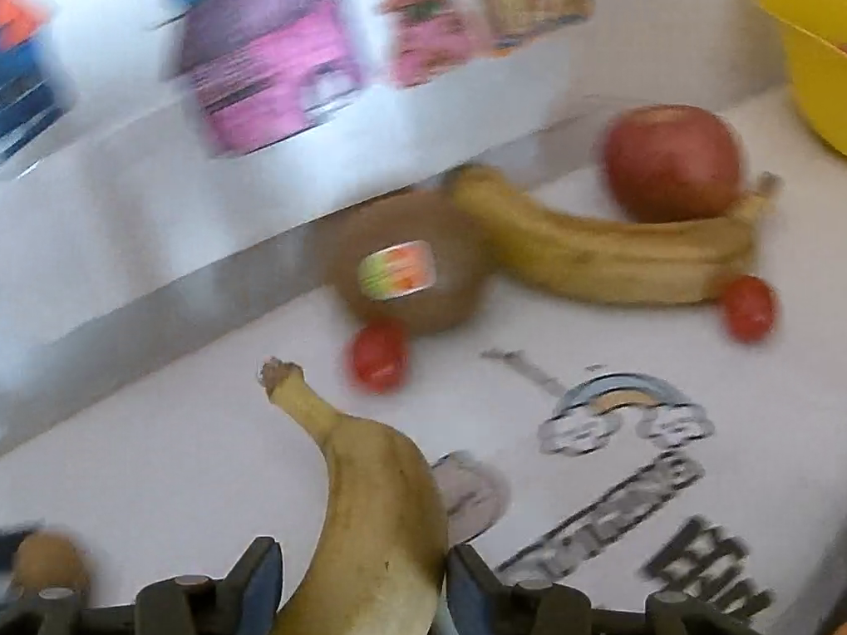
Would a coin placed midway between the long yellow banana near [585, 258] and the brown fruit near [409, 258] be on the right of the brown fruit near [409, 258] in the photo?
Yes
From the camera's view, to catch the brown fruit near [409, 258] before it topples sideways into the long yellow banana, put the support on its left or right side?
Right
